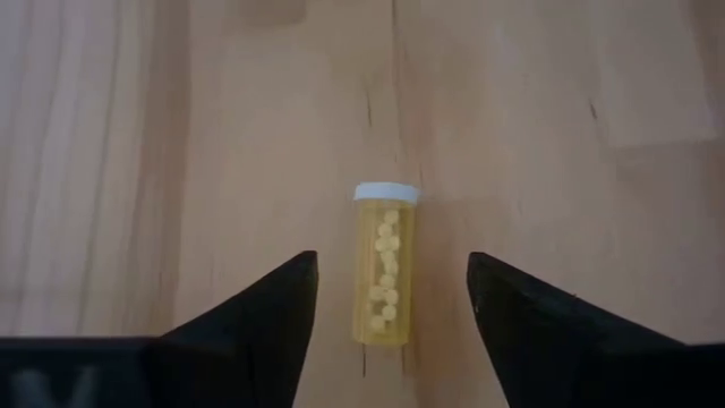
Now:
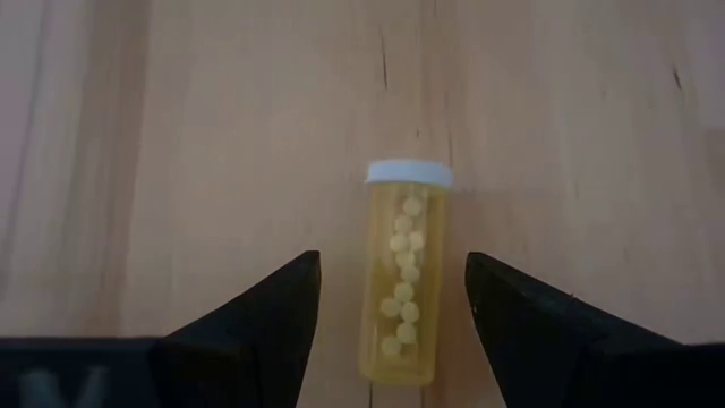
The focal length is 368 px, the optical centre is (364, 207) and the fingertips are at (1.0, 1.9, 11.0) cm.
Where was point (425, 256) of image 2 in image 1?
[400, 254]
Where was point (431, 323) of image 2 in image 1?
[405, 304]
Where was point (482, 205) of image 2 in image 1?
[448, 214]
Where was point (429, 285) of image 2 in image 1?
[404, 275]
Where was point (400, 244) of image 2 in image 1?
[382, 246]
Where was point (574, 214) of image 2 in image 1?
[520, 220]
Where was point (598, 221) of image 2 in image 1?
[539, 225]
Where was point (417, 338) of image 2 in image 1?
[397, 316]
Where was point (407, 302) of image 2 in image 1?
[389, 289]
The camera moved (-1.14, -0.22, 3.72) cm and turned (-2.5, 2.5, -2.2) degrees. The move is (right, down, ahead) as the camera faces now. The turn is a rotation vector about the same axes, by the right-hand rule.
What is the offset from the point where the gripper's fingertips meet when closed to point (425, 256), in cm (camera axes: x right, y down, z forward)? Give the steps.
In image 1: (400, 254)
Lens distortion: small
With the camera's turn undone = (400, 254) rotated by (2.5, -2.5, 2.2) degrees = (382, 239)
Shift in x = 382 − 425 = -43 px
Pixels from centre = 382 − 364 = 18 px
Depth = (focal length × move right − pixels from centre × move ahead) / shift = (368 × (-1.14) − 18 × 3.72) / (-43) = (-419.52 − 66.96) / (-43) = -486.48 / (-43) = 11.3 cm
Right of the camera = (x − centre x) × depth / focal length = (425 − 364) × 11.3 / 368 = 1.9 cm
Down from the camera = (y − centre y) × depth / focal length = (256 − 207) × 11.3 / 368 = 1.5 cm
From the fingertips = (right, down, depth) − fingertips = (1.9, 1.5, 11.3) − (1.0, 1.9, 11.0) = (0.9, -0.4, 0.3) cm
Between the fingers? yes
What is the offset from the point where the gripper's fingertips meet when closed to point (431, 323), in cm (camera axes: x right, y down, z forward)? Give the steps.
In image 1: (405, 304)
Lens distortion: small
With the camera's turn undone = (405, 304) rotated by (2.5, -2.5, 2.2) degrees = (385, 288)
Shift in x = 385 − 431 = -46 px
Pixels from centre = 385 − 364 = 21 px
Depth = (focal length × move right − pixels from centre × move ahead) / shift = (368 × (-1.14) − 21 × 3.72) / (-46) = (-419.52 − 78.12) / (-46) = -497.64 / (-46) = 10.8 cm
Right of the camera = (x − centre x) × depth / focal length = (431 − 364) × 10.8 / 368 = 2.0 cm
Down from the camera = (y − centre y) × depth / focal length = (323 − 207) × 10.8 / 368 = 3.4 cm
From the fingertips = (right, down, depth) − fingertips = (2.0, 3.4, 10.8) − (1.0, 1.9, 11.0) = (1.0, 1.5, -0.2) cm
Between the fingers? maybe
